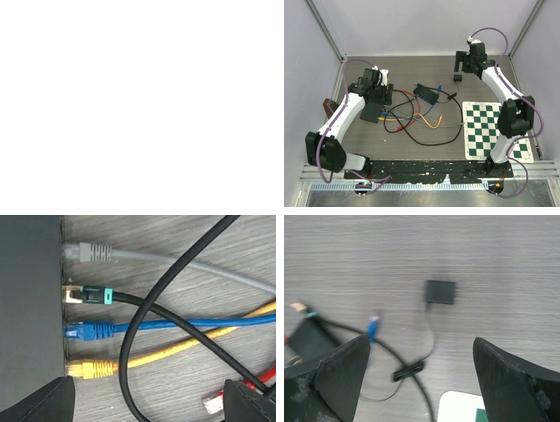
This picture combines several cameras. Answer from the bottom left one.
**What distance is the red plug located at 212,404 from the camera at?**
11.7 inches

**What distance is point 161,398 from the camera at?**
12.0 inches

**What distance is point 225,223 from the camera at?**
9.4 inches

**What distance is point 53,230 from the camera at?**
9.7 inches

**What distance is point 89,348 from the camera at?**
11.4 inches

